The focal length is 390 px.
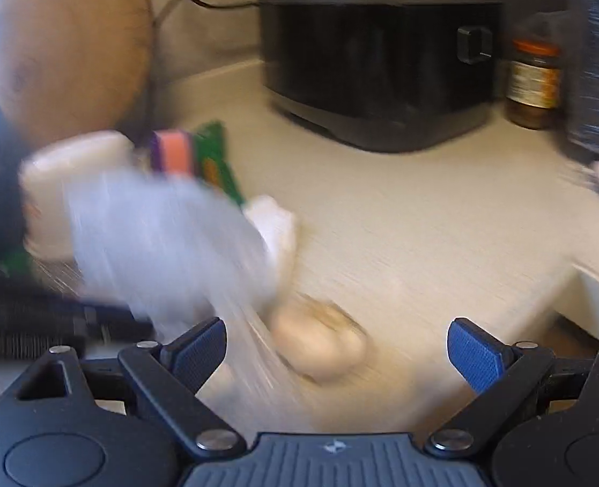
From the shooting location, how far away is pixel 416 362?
0.224 m

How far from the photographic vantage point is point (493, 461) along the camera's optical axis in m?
0.049

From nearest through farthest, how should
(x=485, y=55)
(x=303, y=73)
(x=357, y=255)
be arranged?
(x=357, y=255), (x=485, y=55), (x=303, y=73)

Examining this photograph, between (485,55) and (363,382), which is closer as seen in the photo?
(363,382)

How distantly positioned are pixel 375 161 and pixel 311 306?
0.817 feet

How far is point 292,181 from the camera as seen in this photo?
1.341 ft

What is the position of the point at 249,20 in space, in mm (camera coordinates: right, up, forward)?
(-94, 383, 616)

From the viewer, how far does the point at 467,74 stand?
0.384 m

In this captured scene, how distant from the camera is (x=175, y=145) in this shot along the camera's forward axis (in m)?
0.348

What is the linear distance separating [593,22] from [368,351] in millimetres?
376

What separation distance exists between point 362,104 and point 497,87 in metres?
0.194

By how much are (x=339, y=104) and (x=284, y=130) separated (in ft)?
0.379

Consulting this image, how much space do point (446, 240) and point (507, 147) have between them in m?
0.207

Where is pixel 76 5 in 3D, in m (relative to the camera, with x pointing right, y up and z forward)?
(-0.301, 0.301, 0.396)

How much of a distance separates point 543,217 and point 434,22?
0.712 ft

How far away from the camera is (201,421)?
0.209 ft

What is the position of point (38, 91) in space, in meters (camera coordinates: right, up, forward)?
(-0.345, 0.189, 0.413)

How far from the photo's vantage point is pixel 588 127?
33.3cm

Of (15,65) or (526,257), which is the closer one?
(526,257)

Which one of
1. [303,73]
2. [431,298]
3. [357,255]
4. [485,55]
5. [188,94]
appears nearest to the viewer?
[431,298]

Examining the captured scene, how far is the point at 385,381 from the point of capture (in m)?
0.218

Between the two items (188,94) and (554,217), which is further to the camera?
(188,94)

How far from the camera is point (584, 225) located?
29.4 cm
